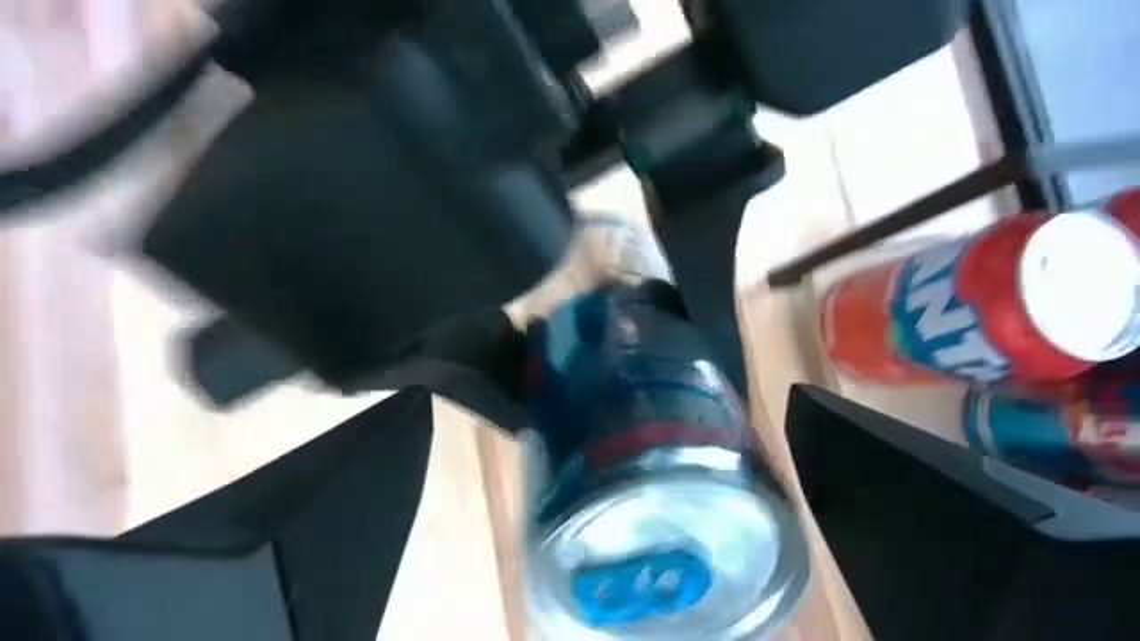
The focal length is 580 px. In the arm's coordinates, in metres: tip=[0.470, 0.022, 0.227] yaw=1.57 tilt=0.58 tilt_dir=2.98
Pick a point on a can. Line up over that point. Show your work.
Can: pixel (651, 481)
Where the gripper would land: (620, 414)
Offset right in the image ≈ 0.004 m
Offset up in the image ≈ -0.012 m
Image right, in the arm's axes = (cos(yaw), sin(yaw)) = (cos(1.57), sin(1.57)) = (0.001, 1.000)
Image up, in the arm's axes = (-sin(yaw), cos(yaw)) = (-1.000, 0.001)
Move = offset right · image right + offset up · image up = 0.004 · (0.001, 1.000) + (-0.012) · (-1.000, 0.001) = (0.012, 0.004) m
Target = tip + move = (0.470, 0.022) + (0.012, 0.004) = (0.482, 0.026) m
Length of the move = √(0.012² + 0.004²) = 0.013 m
Lined up before the move (within 0.02 m)? 0.013 < 0.02, so yes
